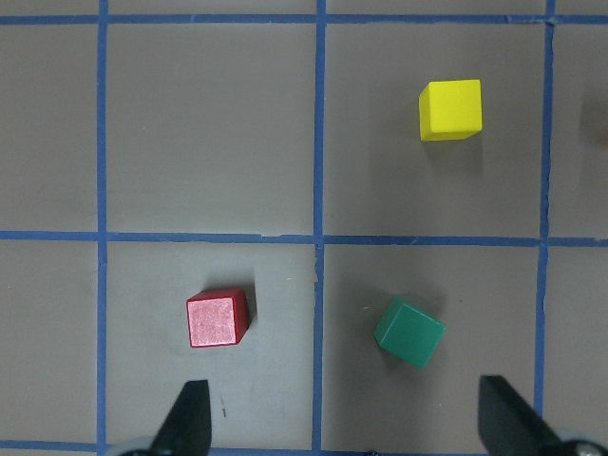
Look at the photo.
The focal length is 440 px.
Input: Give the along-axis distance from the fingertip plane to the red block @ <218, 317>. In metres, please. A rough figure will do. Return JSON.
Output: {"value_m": 0.26}
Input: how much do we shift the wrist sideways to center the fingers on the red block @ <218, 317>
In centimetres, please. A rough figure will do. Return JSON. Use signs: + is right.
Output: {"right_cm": -10}
